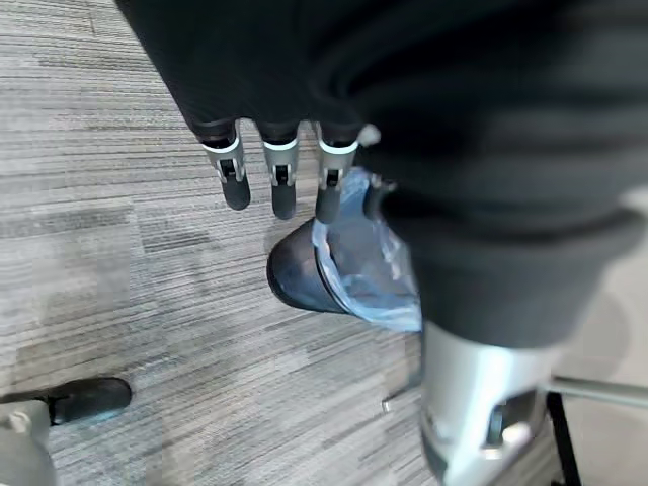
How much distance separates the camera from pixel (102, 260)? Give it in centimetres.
~50.3 cm.
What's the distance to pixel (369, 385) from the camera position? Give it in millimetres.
~717 mm.
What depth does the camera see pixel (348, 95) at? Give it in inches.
~2.7 in.
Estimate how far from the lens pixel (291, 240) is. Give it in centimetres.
~55.7 cm.
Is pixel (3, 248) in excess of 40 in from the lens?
No.
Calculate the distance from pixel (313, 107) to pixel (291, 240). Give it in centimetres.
~47.8 cm.
